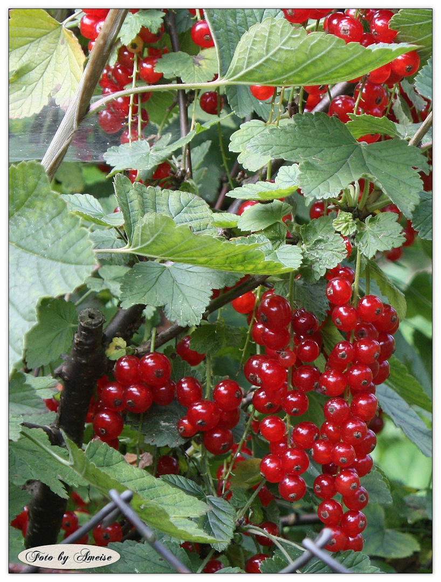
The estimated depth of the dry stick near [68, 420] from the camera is 13.3 in.
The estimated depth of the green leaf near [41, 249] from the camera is 9.6 in.
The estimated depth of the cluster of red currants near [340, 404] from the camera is 11.5 in.
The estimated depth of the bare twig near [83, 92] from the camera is 11.1 in.
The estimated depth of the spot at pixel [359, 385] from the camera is 11.5 in.
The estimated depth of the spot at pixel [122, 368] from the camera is 12.9 in.
